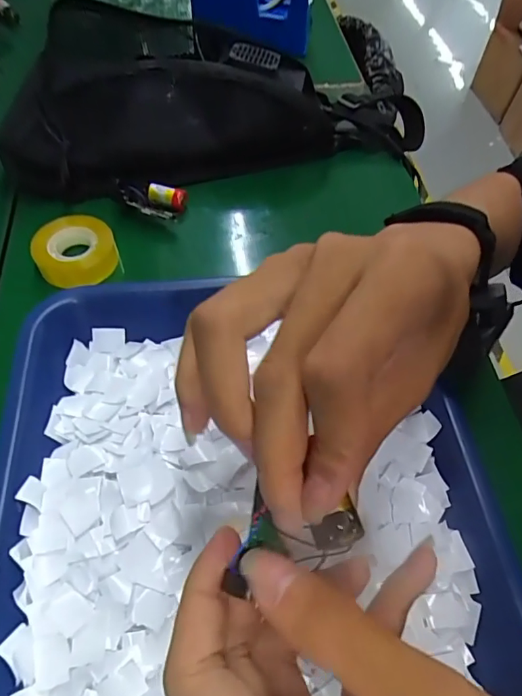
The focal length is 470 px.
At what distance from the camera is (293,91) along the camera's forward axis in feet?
1.364

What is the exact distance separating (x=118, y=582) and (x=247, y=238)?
26.8 cm

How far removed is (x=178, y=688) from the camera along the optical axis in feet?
0.414

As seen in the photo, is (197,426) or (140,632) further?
(140,632)

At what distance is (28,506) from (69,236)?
211 mm

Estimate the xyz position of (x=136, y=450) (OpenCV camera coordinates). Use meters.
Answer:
(-0.068, 0.056, 0.254)

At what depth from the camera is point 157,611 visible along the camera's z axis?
209 mm

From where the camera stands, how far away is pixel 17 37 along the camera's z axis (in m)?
0.574

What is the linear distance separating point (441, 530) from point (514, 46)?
2610 millimetres

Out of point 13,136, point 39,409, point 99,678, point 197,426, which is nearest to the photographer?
point 197,426

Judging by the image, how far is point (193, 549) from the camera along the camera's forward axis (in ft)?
0.724

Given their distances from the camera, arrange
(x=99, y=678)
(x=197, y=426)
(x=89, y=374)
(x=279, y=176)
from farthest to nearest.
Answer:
(x=279, y=176) → (x=89, y=374) → (x=99, y=678) → (x=197, y=426)

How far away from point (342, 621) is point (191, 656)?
0.148 ft

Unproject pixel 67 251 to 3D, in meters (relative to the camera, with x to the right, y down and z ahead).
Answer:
(-0.149, -0.074, 0.368)

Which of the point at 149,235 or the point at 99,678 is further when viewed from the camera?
the point at 149,235

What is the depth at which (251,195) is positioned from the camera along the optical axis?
0.444 m

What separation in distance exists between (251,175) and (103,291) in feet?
0.670

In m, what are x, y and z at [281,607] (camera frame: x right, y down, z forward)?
(0.006, 0.073, 0.126)

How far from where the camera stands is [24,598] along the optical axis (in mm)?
209

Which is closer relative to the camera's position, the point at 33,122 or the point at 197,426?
the point at 197,426

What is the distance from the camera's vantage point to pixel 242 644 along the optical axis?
5.91 inches

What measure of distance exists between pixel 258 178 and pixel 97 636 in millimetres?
377

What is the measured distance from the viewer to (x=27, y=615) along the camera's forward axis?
20.5cm
